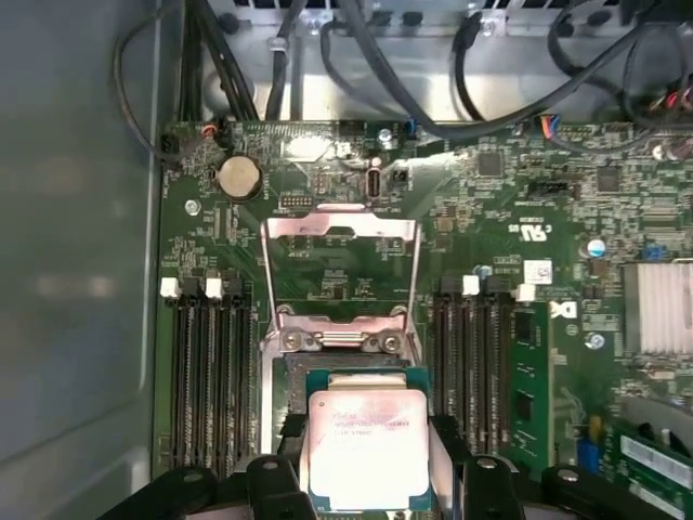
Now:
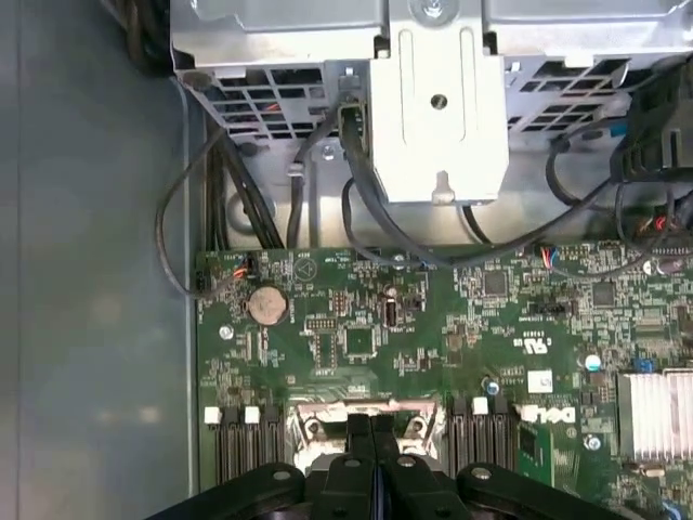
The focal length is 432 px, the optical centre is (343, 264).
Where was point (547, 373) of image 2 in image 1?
[545, 263]
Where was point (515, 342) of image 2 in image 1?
[511, 228]
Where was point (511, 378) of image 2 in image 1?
[506, 267]
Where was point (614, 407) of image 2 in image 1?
[620, 303]
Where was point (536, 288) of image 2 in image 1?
[535, 170]
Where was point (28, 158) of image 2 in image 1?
out of view
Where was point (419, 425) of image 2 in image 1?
[402, 315]
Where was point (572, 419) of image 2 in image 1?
[572, 315]
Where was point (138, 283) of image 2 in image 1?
[85, 98]
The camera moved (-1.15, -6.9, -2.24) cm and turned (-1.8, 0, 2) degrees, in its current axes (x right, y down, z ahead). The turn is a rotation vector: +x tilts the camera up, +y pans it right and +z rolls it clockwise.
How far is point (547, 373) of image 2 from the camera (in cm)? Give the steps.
Same point in image 1: (545, 263)
Lens distortion: small
Without the rotation = (545, 263) rotated by (1.8, 0, -2) degrees = (545, 242)
Shift in y = 242 − 373 = -131 px
Pixels from centre = 242 − 264 = -22 px
Depth = (focal length × move down − pixels from centre × move ahead) ÷ shift = (432 × (-6.9) − (-22) × (-2.24)) ÷ (-131) = (-2980.8 − 49.28) ÷ (-131) = -3030.08 ÷ (-131) = 23.1 cm
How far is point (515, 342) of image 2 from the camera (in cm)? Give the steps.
Same point in image 1: (511, 228)
Lens distortion: small
Without the rotation = (511, 228) rotated by (1.8, 0, -2) degrees = (510, 208)
Shift in y = 208 − 342 = -134 px
Pixels from centre = 208 − 264 = -56 px
Depth = (focal length × move down − pixels from centre × move ahead) ÷ shift = (432 × (-6.9) − (-56) × (-2.24)) ÷ (-134) = (-2980.8 − 125.44) ÷ (-134) = -3106.24 ÷ (-134) = 23.2 cm
